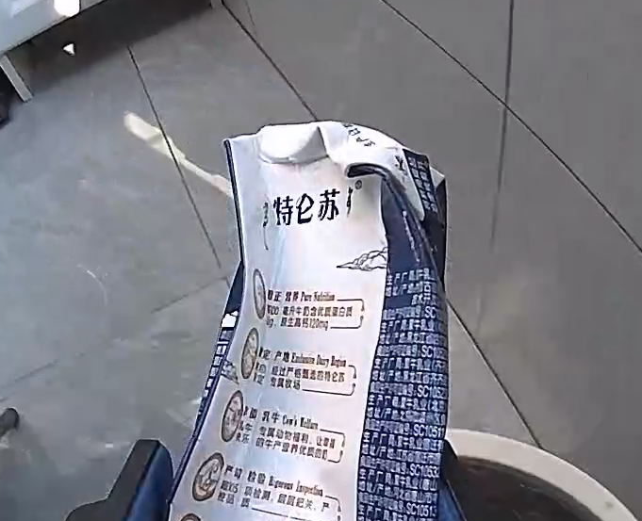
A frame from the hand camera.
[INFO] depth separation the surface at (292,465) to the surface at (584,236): 0.199 m.
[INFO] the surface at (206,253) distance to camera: 0.677 m.
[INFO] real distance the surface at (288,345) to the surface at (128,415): 0.531 m.
